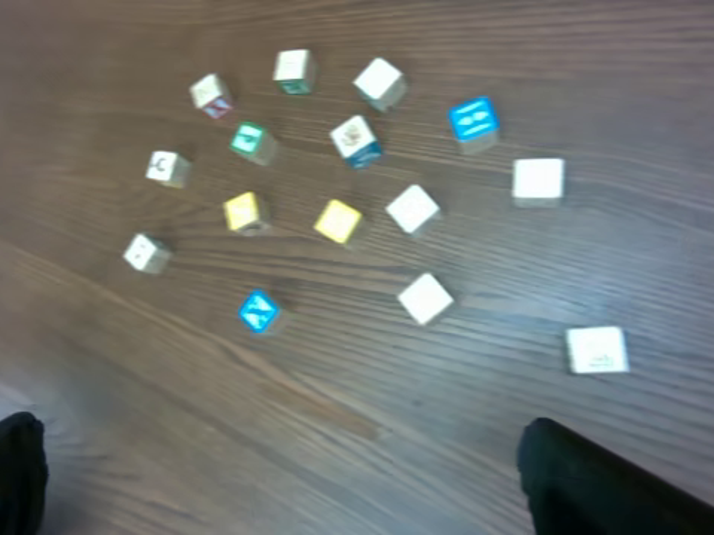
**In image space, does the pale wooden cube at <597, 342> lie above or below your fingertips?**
Above.

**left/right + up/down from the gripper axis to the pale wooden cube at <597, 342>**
Right by 7.8 in, down by 4.2 in.

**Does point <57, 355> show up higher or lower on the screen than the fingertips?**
Higher.

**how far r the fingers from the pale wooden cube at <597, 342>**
About 11.7 in.

